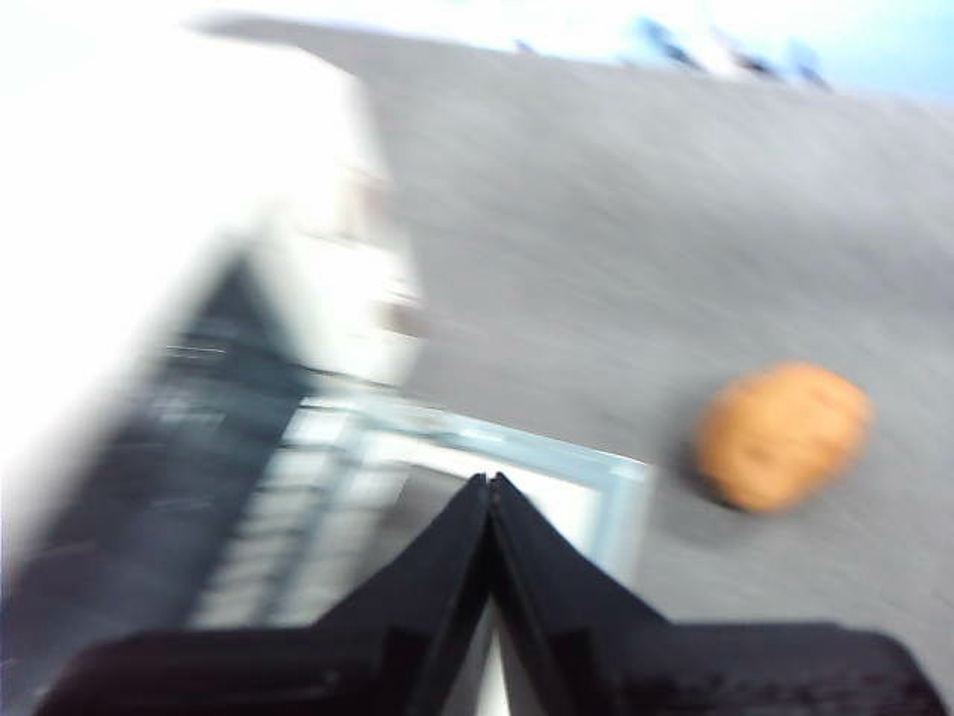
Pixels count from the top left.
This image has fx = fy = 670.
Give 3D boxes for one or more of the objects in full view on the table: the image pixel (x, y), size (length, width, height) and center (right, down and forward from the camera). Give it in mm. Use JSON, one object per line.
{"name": "orange plush toy", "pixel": [771, 439], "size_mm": [86, 68, 57], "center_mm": [164, 47, 375]}

